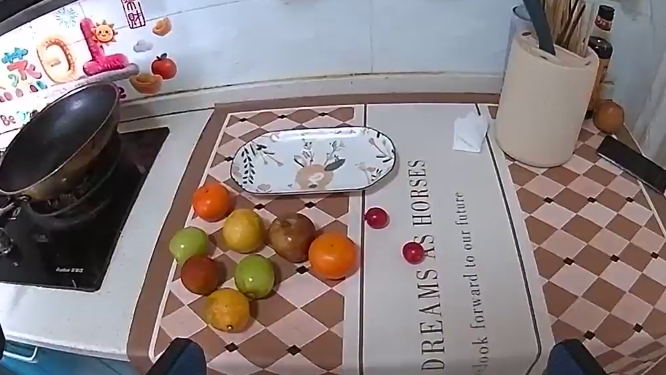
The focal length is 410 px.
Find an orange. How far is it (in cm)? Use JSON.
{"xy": [332, 253], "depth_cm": 52.6}
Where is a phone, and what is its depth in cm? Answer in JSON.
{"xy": [614, 151], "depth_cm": 69.4}
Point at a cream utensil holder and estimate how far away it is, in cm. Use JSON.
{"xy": [547, 90], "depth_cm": 56.8}
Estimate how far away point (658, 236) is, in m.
0.571
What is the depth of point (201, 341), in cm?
49.2
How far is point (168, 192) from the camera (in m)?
0.666
